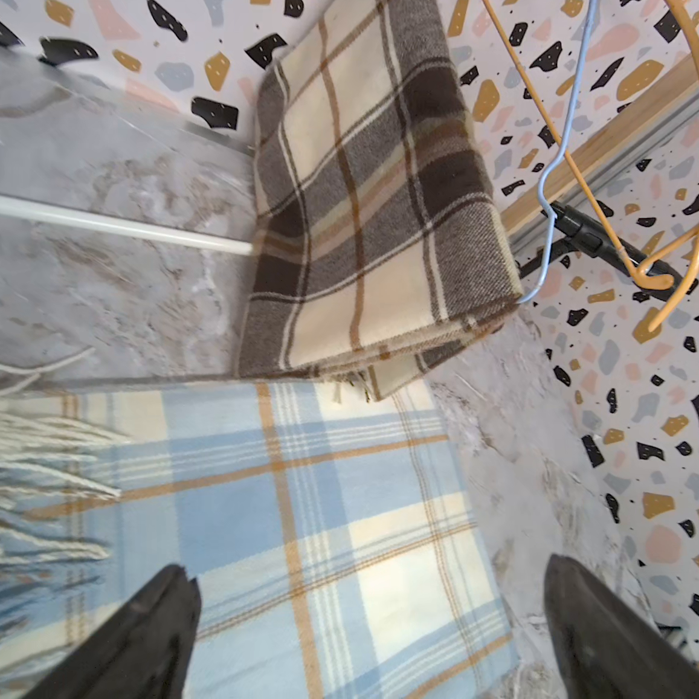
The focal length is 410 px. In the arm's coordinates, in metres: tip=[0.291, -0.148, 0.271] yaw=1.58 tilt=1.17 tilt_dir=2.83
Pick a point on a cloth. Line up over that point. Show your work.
Cloth: at (385, 280)
Going straight down, the gripper lands at: (145, 623)
Offset right in the image ≈ 0.092 m
Offset up in the image ≈ 0.220 m
Image right, in the arm's axes = (cos(yaw), sin(yaw)) = (cos(1.58), sin(1.58)) = (-0.009, 1.000)
Image up, in the arm's axes = (-sin(yaw), cos(yaw)) = (-1.000, -0.009)
Move = offset right × image right + offset up × image up = 0.092 × (-0.009, 1.000) + 0.220 × (-1.000, -0.009) = (-0.221, 0.090) m
New position = tip + move = (0.291, -0.148) + (-0.221, 0.090) = (0.070, -0.058) m
Length of the move = √((-0.221)² + 0.090²) = 0.239 m
Already lined up (within 0.02 m)? 0.239 ≥ 0.02, so no
